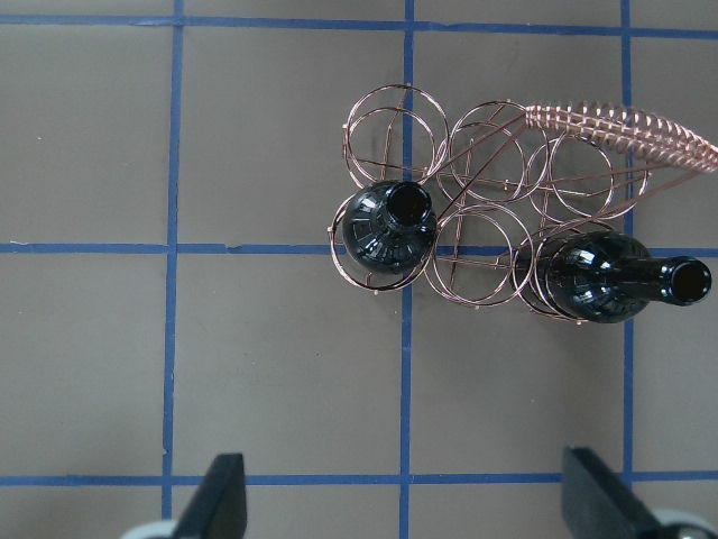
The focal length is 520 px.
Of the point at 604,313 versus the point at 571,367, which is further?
the point at 571,367

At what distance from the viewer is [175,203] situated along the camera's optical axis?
21.10 inches

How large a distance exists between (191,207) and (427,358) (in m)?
0.292

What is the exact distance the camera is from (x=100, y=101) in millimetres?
535

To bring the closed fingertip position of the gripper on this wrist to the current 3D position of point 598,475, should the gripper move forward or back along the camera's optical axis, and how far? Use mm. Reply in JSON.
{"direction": "back", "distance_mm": 33}

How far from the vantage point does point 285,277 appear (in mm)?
539

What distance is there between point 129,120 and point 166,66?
2.67 inches

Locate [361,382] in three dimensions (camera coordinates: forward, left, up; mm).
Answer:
(539, 4, -121)

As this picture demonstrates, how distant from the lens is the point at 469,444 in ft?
1.777

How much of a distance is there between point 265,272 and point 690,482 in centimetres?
50.4

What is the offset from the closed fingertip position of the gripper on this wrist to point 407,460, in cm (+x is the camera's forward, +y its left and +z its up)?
(38.0, -3.3, -14.2)

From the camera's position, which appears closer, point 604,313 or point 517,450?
point 604,313

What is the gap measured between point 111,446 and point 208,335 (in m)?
0.149

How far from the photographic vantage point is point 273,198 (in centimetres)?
54.0

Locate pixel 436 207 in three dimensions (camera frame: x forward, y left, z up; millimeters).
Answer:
(547, -75, 62)

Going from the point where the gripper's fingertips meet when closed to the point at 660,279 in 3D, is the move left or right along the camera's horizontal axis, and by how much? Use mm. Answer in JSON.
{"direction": "right", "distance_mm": 163}

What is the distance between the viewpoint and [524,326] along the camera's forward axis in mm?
546

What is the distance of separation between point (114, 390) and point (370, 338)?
0.267 m

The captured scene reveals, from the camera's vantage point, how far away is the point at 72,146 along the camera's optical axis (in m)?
0.533

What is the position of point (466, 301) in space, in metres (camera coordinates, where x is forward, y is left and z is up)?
(0.509, -0.099, -0.035)

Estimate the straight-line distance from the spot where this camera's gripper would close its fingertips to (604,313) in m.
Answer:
0.280

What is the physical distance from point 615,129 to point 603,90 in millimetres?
383

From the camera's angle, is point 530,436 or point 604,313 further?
point 530,436

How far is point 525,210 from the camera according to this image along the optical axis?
0.548m

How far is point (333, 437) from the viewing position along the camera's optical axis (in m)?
0.537
